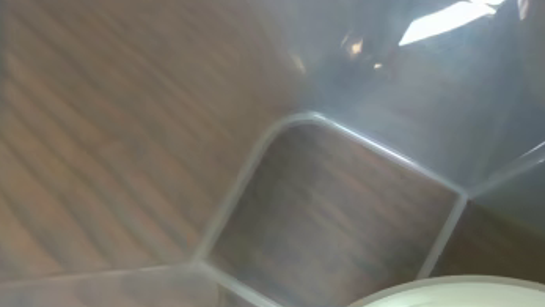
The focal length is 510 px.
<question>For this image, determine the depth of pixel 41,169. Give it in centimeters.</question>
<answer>Approx. 21.5 centimeters</answer>
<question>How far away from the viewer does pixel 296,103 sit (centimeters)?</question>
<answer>Approx. 19.7 centimeters</answer>
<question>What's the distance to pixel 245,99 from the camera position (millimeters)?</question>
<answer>Approx. 202 millimeters</answer>
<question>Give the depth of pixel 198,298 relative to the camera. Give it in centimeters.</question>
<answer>Approx. 19.0 centimeters</answer>
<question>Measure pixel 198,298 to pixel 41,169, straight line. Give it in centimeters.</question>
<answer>Approx. 8.4 centimeters</answer>
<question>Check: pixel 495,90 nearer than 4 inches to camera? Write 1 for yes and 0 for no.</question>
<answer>0</answer>
